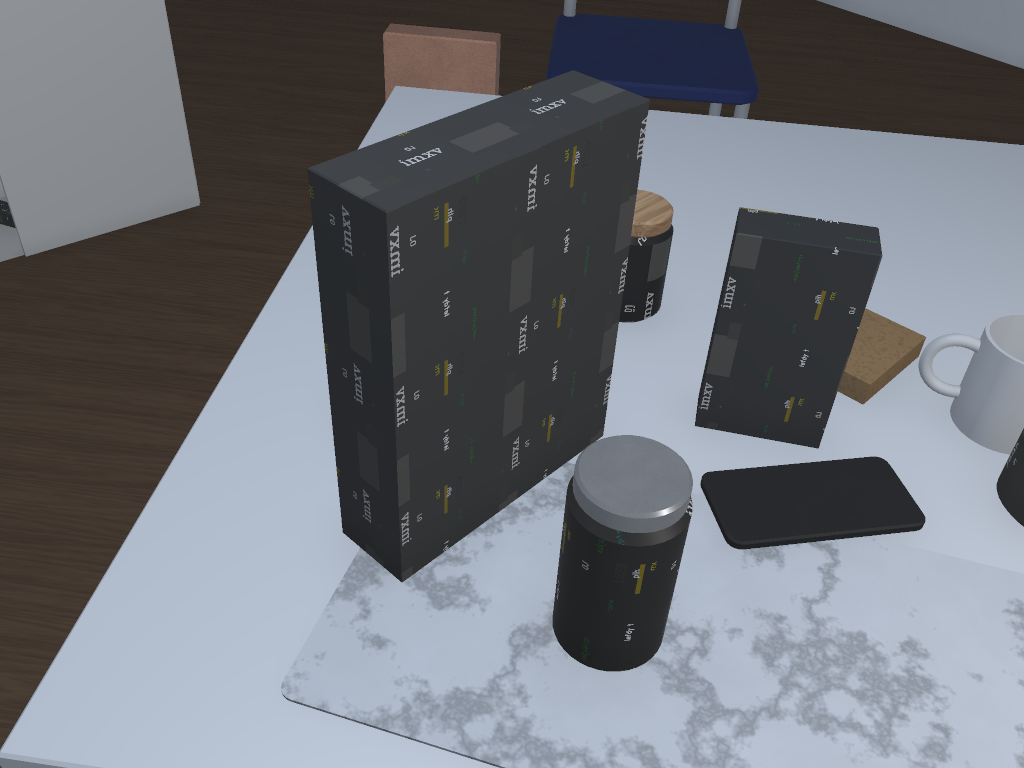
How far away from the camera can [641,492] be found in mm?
501

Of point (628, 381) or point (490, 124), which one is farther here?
point (628, 381)

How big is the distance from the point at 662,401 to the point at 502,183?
32.5cm

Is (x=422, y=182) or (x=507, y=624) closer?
(x=422, y=182)

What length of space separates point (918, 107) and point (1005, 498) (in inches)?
110.00

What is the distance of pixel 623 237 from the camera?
24.49 inches

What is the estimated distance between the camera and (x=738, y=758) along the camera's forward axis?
535 mm

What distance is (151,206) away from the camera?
2327 mm

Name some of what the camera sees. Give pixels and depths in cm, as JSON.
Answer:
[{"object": "jar", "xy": [621, 551], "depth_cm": 50.2}, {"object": "box", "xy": [786, 324], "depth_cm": 68.1}]

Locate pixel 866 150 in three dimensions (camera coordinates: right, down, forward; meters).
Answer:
(0.433, -0.285, 1.172)

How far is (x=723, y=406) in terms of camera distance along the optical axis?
73.8cm

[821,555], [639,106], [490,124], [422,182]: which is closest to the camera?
[422,182]

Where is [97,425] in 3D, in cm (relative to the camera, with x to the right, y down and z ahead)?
(-76.2, 7.6, 176.4)

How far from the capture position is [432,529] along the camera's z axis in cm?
61.6

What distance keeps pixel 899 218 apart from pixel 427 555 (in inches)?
27.31

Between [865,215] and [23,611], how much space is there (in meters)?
1.29

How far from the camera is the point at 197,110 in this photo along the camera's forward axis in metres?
2.86

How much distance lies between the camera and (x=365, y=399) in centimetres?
54.5
